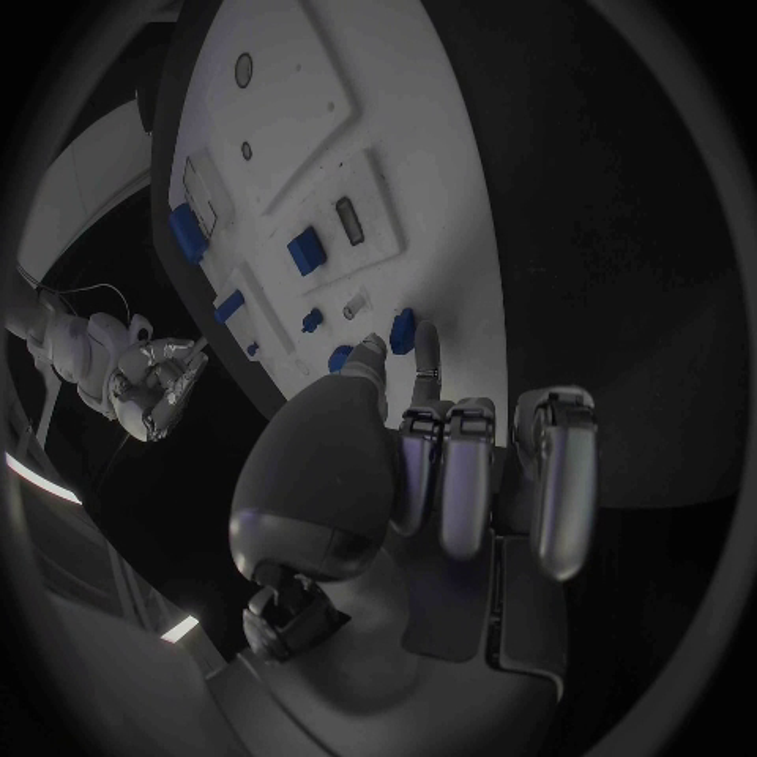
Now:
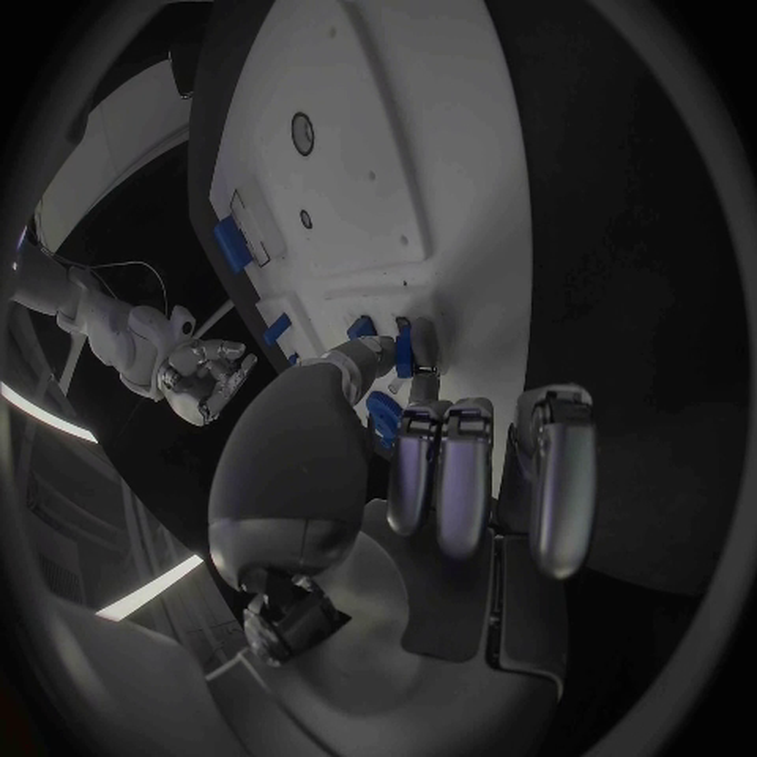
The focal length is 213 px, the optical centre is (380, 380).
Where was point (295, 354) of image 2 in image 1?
[254, 343]
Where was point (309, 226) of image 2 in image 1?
[249, 156]
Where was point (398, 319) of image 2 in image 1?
[338, 205]
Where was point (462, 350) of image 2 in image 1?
[415, 216]
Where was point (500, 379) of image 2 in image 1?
[466, 232]
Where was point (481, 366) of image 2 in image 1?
[440, 226]
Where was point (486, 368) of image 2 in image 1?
[446, 224]
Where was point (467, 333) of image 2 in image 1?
[414, 188]
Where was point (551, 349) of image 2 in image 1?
[511, 171]
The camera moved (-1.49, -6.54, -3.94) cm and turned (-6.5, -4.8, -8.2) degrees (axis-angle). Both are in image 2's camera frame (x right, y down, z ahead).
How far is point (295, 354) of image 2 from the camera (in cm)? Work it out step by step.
In image 1: (254, 343)
Lens distortion: too large to triangulate
Depth by eye ≈ 32.2 cm
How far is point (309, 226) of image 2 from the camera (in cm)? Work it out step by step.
In image 1: (249, 156)
Lens distortion: too large to triangulate
Depth by eye ≈ 13.8 cm
